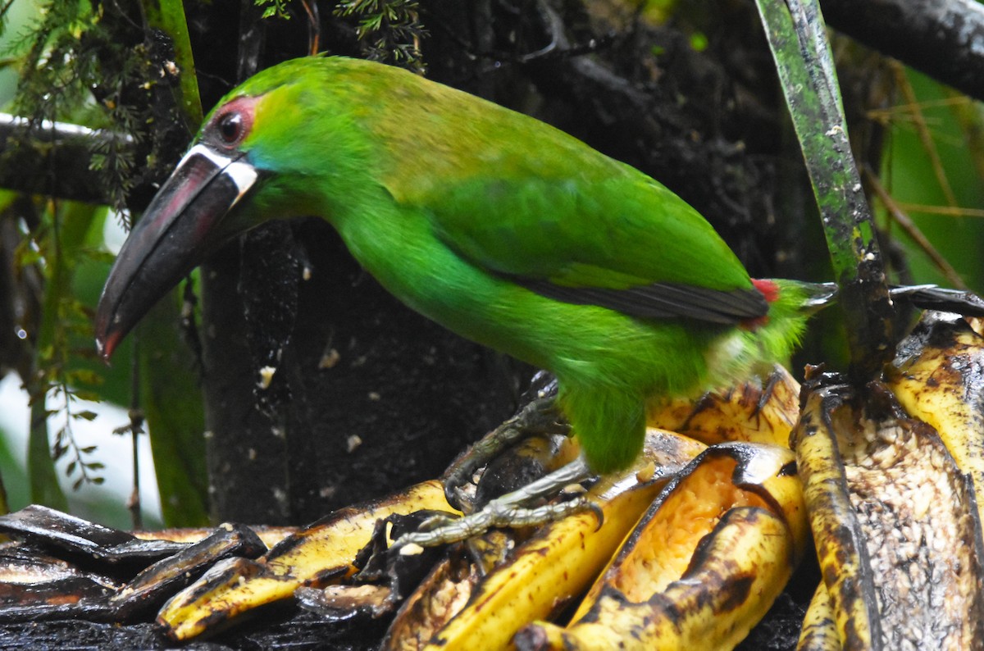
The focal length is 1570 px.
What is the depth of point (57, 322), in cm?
75.6
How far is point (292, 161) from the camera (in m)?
0.58
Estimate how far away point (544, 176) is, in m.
0.59
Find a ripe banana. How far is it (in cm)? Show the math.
Position in the image: (287, 562)
Opposite edges: (161, 625), (441, 489)
Size in the image = √((441 - 161)² + (625 - 489)²) = 311 px
Physical size ≈ 10.3 cm
Depth = focal length · physical size / size in the image = 1570 · 10.3 / 311 = 52.0 cm
